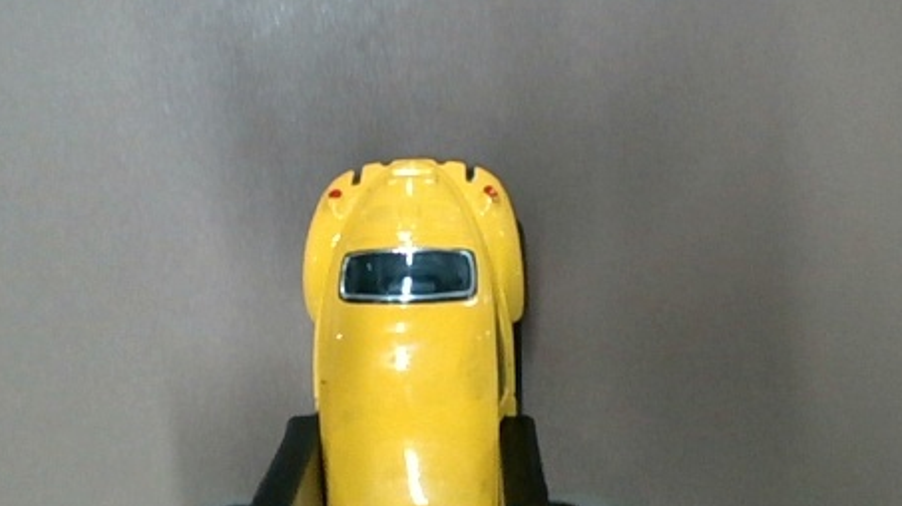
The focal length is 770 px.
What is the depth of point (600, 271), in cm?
18.1
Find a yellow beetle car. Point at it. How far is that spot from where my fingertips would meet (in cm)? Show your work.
Where the fingertips would meet: pixel (414, 453), depth: about 16.4 cm
Yellow beetle car: pixel (413, 248), depth: about 14.6 cm
Ahead = object depth - fingertip depth = 14.6 - 16.4 = -1.8 cm
Right of the fingertips: about 0.1 cm
Down from the fingertips: about -4.5 cm
Straight-line distance = sqrt(ahead^2 + right^2 + down^2) = sqrt((-1.8)^2 + 0.1^2 + (-4.5)^2) = 4.8 cm
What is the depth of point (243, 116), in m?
0.17
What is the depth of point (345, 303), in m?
0.14
